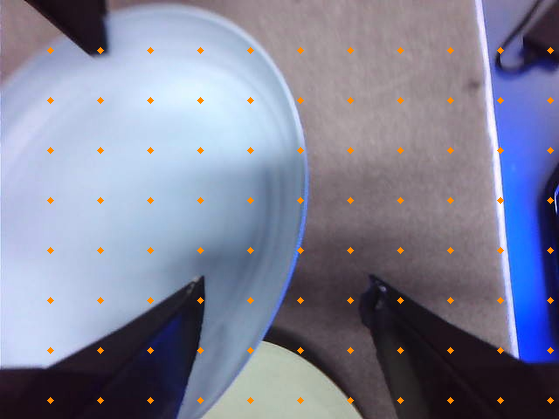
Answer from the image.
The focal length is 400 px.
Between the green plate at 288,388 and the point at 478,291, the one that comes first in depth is the point at 478,291.
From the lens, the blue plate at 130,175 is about 8.6 inches away.
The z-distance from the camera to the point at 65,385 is 2.5 inches.
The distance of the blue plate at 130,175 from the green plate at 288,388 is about 7.4 inches.
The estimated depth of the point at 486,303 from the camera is 9.1 inches.
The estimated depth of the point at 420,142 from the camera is 10.2 inches.
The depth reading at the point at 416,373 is 3.7 inches.
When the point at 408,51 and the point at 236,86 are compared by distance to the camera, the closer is the point at 236,86.
